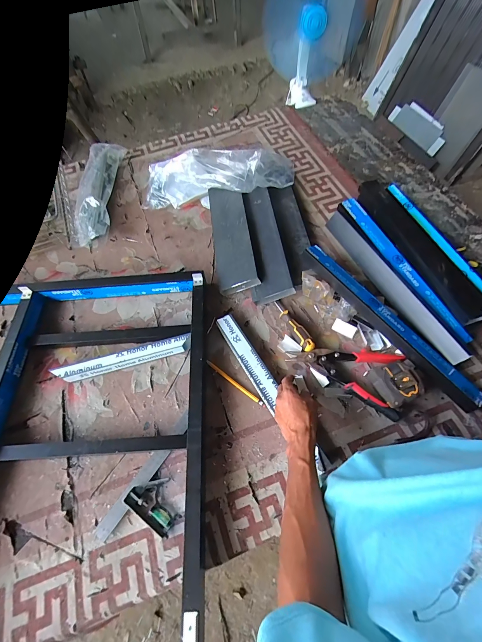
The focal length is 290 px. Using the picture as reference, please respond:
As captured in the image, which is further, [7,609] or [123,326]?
[123,326]

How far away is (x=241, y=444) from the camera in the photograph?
1.795 feet

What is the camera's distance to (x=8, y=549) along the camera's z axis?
0.482 metres

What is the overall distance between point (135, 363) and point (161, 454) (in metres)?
0.193

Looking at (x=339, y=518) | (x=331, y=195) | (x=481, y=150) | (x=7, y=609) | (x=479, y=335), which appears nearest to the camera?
(x=339, y=518)

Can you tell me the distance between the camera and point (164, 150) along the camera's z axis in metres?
1.015

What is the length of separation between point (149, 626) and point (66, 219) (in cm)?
134.9

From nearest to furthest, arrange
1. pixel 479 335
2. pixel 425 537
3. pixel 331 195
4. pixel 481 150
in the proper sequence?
pixel 425 537 < pixel 479 335 < pixel 331 195 < pixel 481 150

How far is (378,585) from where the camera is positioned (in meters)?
0.241

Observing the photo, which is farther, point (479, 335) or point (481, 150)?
point (481, 150)

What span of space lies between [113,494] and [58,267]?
1.929ft

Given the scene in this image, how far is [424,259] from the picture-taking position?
2.174 ft

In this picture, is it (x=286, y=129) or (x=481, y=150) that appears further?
(x=481, y=150)

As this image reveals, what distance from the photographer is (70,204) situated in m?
0.892

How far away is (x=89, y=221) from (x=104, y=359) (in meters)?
0.448

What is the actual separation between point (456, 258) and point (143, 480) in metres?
0.824

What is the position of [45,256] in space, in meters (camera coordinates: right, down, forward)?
(-0.540, -0.179, 0.800)

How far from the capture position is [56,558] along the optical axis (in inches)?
18.65

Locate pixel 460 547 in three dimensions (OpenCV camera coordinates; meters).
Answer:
(0.147, 0.152, 0.193)

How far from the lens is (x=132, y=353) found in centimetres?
61.1

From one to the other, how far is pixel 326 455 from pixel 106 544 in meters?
0.400

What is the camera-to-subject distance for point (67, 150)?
2.256m

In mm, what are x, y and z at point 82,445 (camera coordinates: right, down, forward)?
(-292, 228, 530)
